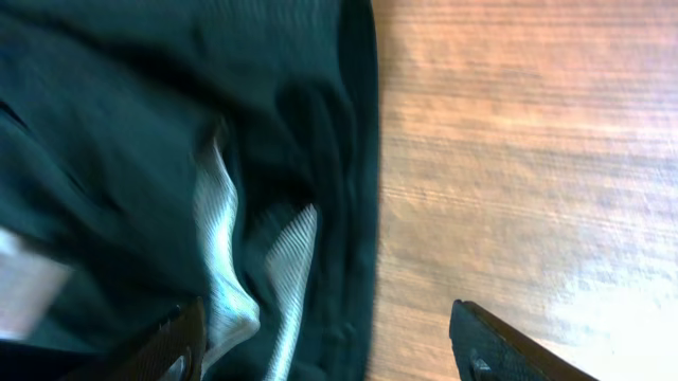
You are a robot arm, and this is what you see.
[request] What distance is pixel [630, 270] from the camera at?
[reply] 12.9 cm
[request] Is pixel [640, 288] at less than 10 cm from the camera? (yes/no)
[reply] no
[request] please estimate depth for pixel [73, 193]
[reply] 19.3 cm
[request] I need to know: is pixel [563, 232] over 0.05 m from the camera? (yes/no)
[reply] yes
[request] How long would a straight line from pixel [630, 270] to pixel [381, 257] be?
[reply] 9.5 cm
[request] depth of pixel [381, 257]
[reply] 15.8 cm
